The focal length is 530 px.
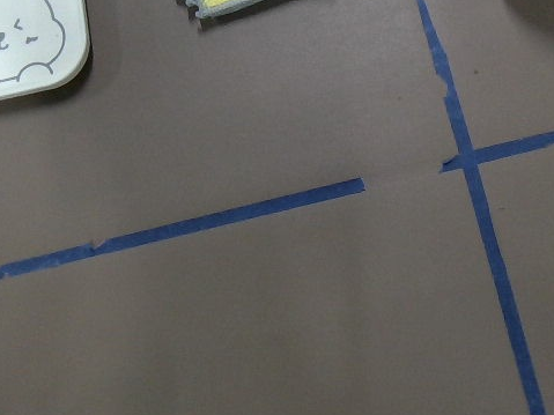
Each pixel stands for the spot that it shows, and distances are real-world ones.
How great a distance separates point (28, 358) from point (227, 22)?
10.86 inches

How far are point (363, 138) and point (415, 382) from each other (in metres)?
0.164

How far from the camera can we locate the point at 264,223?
1.209 ft

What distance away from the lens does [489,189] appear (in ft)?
1.156

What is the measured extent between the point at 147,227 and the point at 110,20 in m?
0.157

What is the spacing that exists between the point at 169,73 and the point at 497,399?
1.025ft

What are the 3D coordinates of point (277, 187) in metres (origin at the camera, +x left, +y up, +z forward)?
(0.000, 0.014, 0.369)

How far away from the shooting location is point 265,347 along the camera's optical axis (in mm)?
363

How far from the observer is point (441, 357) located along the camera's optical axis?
349 millimetres

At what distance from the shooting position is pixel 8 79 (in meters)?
0.393

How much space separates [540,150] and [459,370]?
0.154 meters

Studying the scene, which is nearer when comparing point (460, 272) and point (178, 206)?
point (460, 272)

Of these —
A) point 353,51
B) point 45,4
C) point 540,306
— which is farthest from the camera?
point 45,4

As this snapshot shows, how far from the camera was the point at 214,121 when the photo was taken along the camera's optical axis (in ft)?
1.238

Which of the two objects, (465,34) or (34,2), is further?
(34,2)

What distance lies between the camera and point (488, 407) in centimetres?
34.3

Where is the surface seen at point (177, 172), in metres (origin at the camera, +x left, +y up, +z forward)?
(0.070, 0.025, 0.378)

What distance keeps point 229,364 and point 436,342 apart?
0.137 metres

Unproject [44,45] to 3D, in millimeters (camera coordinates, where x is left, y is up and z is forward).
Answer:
(171, 119, 391)

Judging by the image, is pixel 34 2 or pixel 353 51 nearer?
pixel 353 51

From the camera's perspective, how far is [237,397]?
0.363 meters

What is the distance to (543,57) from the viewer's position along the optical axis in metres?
0.354

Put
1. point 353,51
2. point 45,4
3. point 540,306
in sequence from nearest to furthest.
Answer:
point 540,306
point 353,51
point 45,4
